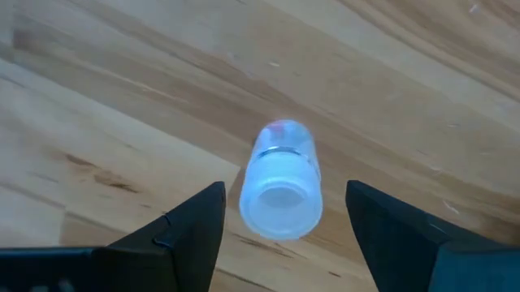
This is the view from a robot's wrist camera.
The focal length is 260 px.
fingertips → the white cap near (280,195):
1 centimetre.
